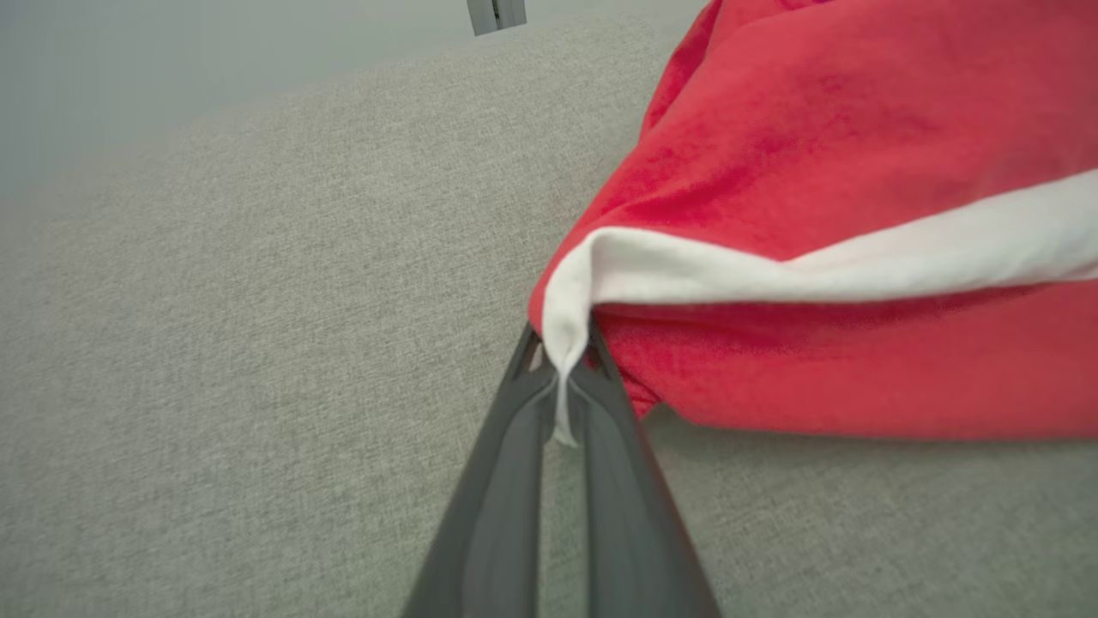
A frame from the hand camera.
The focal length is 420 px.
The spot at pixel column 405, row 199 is 0.0 centimeters above the table.
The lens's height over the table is 12.6 centimeters.
